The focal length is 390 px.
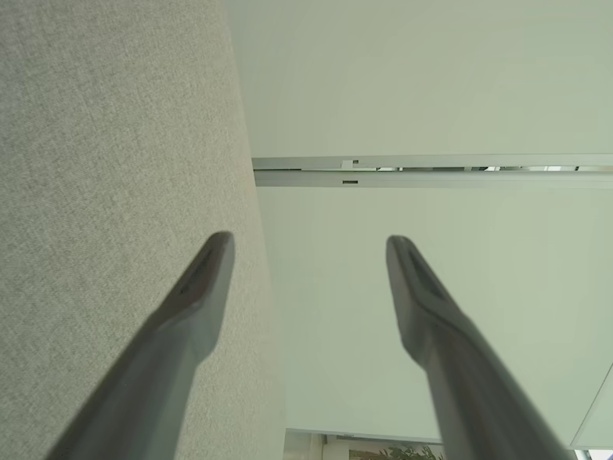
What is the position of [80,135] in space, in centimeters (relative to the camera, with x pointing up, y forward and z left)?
(4.4, 17.3, 10.5)

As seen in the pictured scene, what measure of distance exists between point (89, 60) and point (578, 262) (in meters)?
1.075

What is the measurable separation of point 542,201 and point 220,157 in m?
0.792

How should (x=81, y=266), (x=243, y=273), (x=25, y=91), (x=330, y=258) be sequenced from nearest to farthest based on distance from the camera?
1. (x=25, y=91)
2. (x=81, y=266)
3. (x=243, y=273)
4. (x=330, y=258)

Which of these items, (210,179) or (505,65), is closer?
(210,179)

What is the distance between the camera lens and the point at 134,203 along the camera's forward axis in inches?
8.47

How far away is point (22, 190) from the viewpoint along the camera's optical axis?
0.479ft

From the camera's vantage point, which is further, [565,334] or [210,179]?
[565,334]

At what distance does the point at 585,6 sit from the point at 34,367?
0.889 m

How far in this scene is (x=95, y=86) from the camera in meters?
0.181

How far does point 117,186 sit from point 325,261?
2.736ft

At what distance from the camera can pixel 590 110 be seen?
740 mm

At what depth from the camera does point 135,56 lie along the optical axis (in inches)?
8.32

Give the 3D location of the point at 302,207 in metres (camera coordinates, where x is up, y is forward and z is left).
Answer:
(0.056, 0.936, 0.010)

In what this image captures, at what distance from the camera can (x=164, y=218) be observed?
0.245 m

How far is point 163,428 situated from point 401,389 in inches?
52.39

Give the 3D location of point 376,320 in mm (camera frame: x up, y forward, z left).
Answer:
(-258, 1104, -199)

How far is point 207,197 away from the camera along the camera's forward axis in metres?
0.312

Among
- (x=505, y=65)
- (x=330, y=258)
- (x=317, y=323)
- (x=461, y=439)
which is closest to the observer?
(x=461, y=439)

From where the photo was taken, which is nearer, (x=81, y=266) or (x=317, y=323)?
(x=81, y=266)

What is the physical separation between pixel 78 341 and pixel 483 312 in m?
1.054

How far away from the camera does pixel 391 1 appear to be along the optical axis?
67.5 cm

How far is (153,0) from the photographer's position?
0.229m
